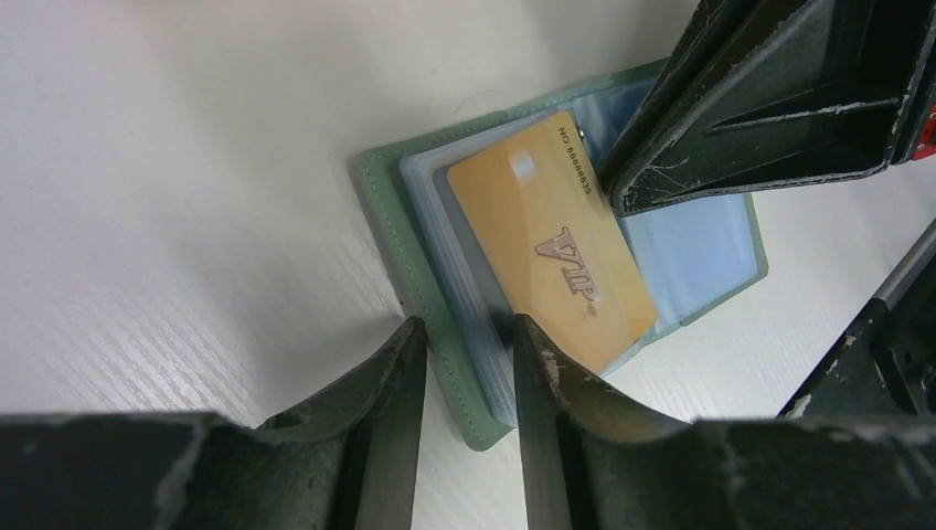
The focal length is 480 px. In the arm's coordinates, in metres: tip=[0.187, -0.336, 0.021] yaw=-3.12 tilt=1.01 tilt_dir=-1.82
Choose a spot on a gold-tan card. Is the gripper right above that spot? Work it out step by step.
Gold-tan card: at (524, 187)
Spot straight below the gripper: (467, 325)
Offset right in the picture ≈ 0.018 m
Offset up in the picture ≈ 0.045 m
Picture right, in the arm's axes = (cos(yaw), sin(yaw)) = (cos(-3.12), sin(-3.12)) = (-1.000, -0.022)
Picture up, in the arm's axes = (-sin(yaw), cos(yaw)) = (0.022, -1.000)
Move = offset right · picture right + offset up · picture up = 0.018 · (-1.000, -0.022) + 0.045 · (0.022, -1.000) = (-0.017, -0.045) m
Goal = tip + move = (0.187, -0.336) + (-0.017, -0.045) = (0.170, -0.381) m
Length of the move = √((-0.017)² + (-0.045)²) = 0.048 m
Lined up (within 0.02 m)? 0.048 ≥ 0.02, so no
